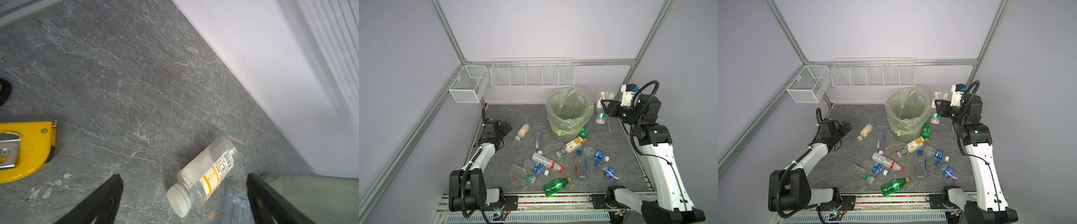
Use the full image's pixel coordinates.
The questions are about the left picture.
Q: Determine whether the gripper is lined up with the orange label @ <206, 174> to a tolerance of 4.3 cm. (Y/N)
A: N
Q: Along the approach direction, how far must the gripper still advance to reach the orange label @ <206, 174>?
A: 75 mm or so.
